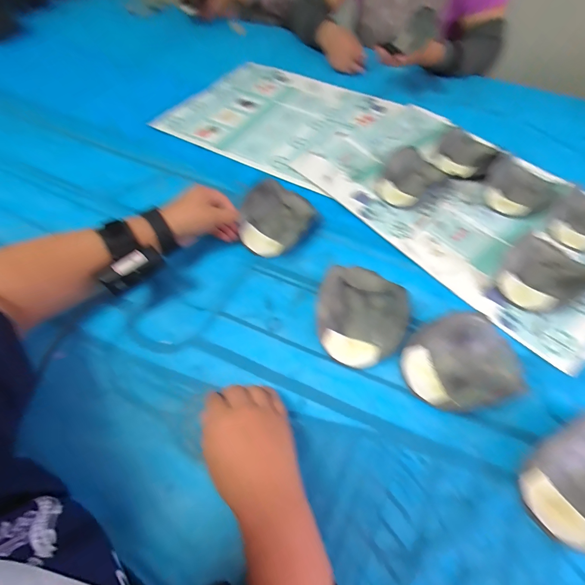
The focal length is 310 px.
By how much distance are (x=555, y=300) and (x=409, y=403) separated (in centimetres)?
26.7

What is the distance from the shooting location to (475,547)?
292mm

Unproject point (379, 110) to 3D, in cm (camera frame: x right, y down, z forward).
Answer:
(21.3, -44.6, 75.2)

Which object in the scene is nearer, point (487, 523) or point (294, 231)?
point (487, 523)

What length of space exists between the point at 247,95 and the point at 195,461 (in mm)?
843

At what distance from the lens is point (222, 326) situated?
41.1 cm

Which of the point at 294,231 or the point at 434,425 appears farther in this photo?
the point at 294,231

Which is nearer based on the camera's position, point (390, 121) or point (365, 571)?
point (365, 571)

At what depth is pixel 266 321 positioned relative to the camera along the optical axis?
41.6 cm

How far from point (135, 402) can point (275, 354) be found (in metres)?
0.170

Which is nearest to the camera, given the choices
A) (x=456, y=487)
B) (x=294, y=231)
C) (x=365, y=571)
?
(x=365, y=571)

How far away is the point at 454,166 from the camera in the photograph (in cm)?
60.0

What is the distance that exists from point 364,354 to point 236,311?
0.588 ft

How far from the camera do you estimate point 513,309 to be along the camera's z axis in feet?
1.423

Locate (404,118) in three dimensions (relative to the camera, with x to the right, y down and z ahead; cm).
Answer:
(26.5, -41.2, 72.9)

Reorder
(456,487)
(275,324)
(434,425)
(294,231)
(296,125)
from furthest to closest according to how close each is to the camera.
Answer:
(296,125)
(294,231)
(275,324)
(434,425)
(456,487)

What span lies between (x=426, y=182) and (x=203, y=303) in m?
0.459

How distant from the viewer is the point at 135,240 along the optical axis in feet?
1.251

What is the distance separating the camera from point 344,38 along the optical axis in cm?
83.8

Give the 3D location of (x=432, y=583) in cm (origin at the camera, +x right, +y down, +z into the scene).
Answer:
(12.5, 26.0, 27.4)

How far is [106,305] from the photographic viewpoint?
1.388 ft

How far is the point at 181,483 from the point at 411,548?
0.229 meters

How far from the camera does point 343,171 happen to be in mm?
616
